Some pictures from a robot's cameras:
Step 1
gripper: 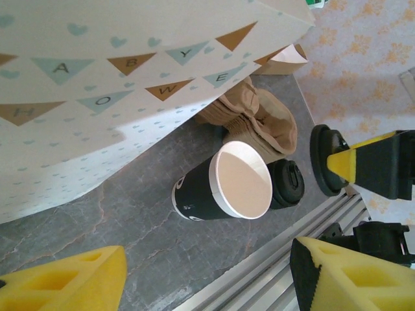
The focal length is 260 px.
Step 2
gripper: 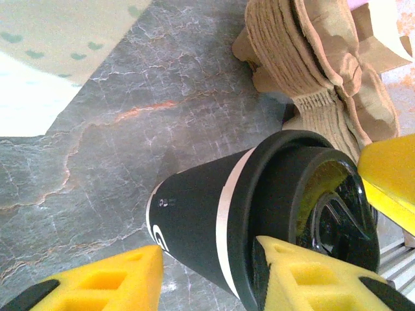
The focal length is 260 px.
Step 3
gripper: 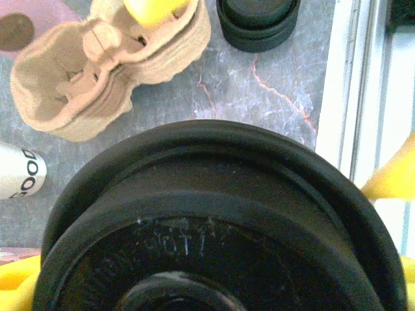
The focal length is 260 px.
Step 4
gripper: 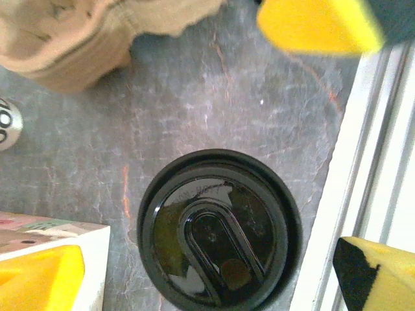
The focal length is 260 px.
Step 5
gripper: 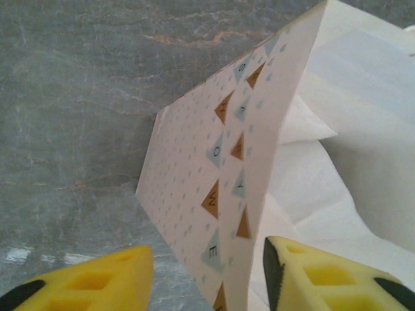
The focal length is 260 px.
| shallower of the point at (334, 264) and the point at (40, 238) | The point at (334, 264). |
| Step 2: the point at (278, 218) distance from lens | 92 mm. |
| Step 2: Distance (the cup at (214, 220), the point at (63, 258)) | 107 mm. |
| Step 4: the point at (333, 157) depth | 231 mm. |
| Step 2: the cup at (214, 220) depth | 105 mm. |
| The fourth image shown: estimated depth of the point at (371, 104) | 230 mm. |
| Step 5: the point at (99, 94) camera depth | 305 mm. |
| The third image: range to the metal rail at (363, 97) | 264 mm. |
